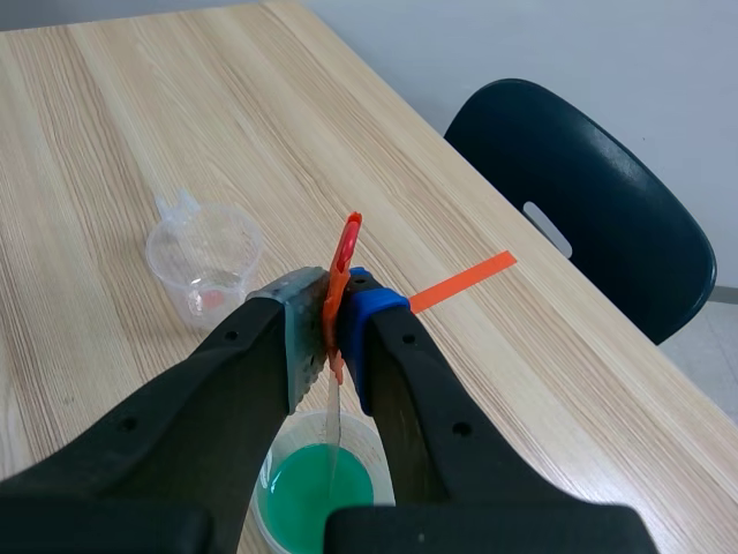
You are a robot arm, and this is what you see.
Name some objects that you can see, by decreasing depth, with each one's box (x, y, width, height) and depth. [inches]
dark green plastic chair: [445, 80, 271, 264], 22.0 in
orange strip: [409, 250, 108, 64], 20.8 in
clear plastic measuring cup: [145, 190, 118, 140], 18.3 in
clear plastic measuring cup: [250, 411, 144, 143], 15.1 in
cup with green liquid: [251, 411, 143, 143], 13.6 in

